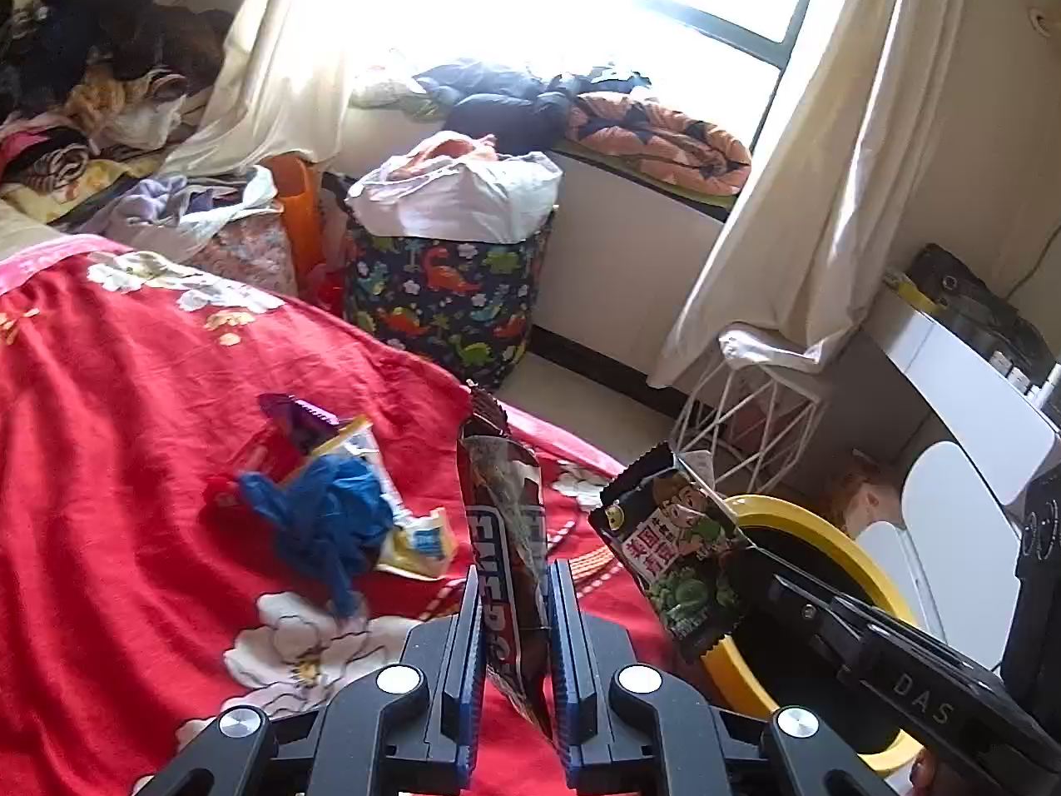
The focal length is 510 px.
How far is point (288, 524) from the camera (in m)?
0.249
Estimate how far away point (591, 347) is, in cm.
158.3
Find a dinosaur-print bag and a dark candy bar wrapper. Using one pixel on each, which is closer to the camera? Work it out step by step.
Dinosaur-print bag: pixel (450, 301), depth ≈ 115.2 cm
Dark candy bar wrapper: pixel (501, 470), depth ≈ 10.0 cm
Compare the depths: 10.0 < 115.2
Closer: dark candy bar wrapper
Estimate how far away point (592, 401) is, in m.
1.534
